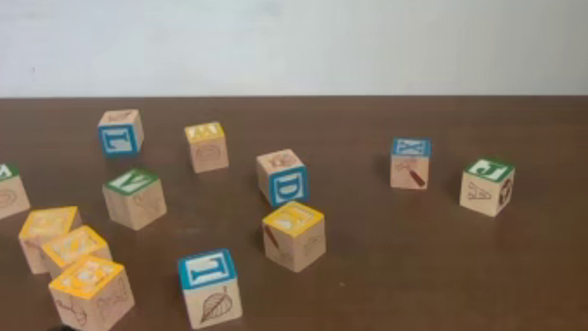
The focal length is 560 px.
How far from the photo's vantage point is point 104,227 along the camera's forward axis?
43.5 centimetres

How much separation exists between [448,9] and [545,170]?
20.4cm

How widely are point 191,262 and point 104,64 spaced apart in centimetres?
37.0

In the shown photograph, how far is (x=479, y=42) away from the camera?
22.83 inches

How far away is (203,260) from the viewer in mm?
343

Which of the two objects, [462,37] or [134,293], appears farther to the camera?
[462,37]

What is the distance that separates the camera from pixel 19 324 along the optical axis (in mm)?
354

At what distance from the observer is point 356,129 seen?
55.3 cm

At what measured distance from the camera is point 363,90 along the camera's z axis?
0.62 m

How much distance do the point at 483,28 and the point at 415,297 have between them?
34.3cm

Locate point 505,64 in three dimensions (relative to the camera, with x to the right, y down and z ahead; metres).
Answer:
(0.231, -0.110, 0.590)

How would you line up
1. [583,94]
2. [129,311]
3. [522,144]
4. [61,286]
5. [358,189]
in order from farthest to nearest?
[583,94], [522,144], [358,189], [129,311], [61,286]

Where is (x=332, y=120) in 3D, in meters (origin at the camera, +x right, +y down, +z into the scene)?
(0.040, -0.046, 0.572)

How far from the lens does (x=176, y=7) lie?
1.957 ft

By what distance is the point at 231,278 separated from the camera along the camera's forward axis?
33.2 cm

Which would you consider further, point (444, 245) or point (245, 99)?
point (245, 99)

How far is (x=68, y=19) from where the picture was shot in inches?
24.21

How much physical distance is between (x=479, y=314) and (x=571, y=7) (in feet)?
1.25

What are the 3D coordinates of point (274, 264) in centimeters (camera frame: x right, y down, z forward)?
(-1.2, 6.6, 38.4)

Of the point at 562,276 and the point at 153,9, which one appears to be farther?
the point at 153,9

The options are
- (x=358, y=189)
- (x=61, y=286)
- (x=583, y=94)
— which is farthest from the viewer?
(x=583, y=94)

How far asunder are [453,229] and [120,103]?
0.40m

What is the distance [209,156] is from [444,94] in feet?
0.92
